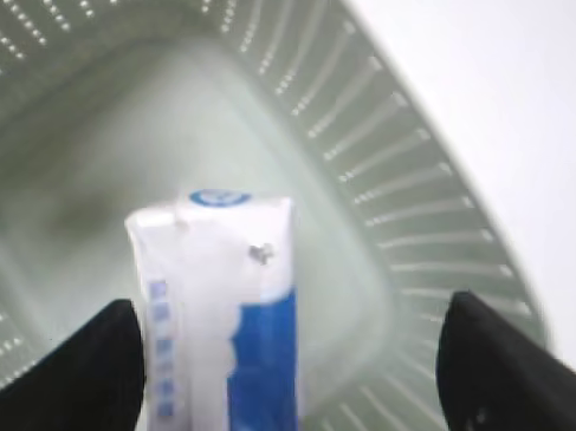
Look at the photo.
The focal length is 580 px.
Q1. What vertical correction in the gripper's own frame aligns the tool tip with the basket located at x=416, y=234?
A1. 4.6 cm down

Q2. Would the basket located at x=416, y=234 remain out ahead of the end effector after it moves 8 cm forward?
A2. Yes

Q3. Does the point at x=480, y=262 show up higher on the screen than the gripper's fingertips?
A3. Yes

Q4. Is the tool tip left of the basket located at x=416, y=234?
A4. Yes

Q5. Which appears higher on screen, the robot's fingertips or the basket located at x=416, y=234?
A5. The basket located at x=416, y=234

